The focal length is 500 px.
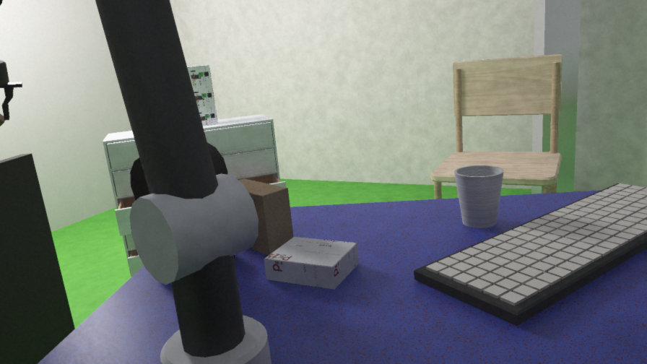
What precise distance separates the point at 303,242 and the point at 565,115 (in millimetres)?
2441

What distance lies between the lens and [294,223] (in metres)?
0.772

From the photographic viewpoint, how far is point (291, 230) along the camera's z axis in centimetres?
67.3

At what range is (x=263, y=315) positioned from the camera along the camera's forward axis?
506 millimetres

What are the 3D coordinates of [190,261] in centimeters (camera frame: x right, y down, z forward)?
(-9.3, 5.5, 34.8)

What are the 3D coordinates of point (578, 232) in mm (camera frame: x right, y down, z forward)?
(305, 60, 595)

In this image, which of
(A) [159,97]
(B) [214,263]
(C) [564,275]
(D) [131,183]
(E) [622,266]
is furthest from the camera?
(D) [131,183]

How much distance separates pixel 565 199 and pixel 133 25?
0.669 meters

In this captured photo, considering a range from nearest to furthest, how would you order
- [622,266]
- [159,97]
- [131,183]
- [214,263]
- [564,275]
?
1. [159,97]
2. [214,263]
3. [564,275]
4. [622,266]
5. [131,183]

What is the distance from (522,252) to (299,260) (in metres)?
0.250

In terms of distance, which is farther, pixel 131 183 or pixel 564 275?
pixel 131 183

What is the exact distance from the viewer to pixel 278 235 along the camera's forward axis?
65.9 centimetres

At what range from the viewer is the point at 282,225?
0.662 metres

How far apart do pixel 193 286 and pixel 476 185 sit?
1.392 ft

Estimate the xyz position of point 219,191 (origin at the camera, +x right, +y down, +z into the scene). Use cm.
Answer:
(-7.8, 0.7, 37.2)

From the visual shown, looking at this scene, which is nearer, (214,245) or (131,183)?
(214,245)

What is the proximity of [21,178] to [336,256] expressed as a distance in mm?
631

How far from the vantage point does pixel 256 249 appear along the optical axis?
0.674m

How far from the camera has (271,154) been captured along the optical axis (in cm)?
243.1

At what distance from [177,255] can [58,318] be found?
0.758m

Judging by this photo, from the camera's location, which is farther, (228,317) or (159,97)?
(228,317)

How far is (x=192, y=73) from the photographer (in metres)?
2.326

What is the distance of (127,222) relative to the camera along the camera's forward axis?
83.22 inches
